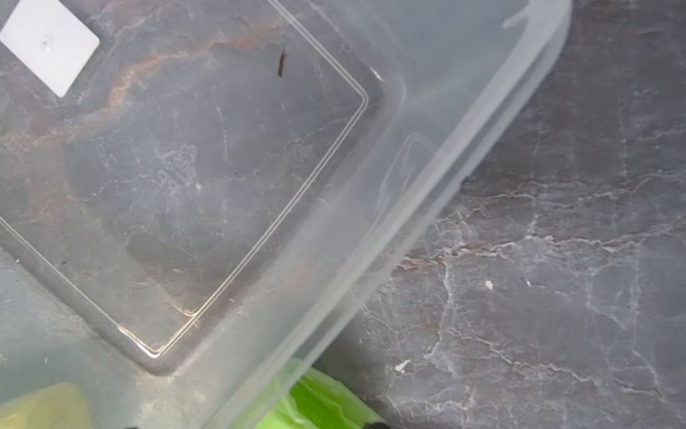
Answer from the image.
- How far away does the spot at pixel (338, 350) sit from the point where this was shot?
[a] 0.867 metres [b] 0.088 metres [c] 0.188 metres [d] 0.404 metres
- c
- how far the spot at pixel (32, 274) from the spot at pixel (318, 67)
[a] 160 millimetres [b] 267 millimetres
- a
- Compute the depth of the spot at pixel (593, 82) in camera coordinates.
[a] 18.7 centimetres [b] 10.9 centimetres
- a
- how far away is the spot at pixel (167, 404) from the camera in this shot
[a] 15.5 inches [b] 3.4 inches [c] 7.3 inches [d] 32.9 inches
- c
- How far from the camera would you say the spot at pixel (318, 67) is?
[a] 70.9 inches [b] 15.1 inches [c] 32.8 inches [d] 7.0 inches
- d
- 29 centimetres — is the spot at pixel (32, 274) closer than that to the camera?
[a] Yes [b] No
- a
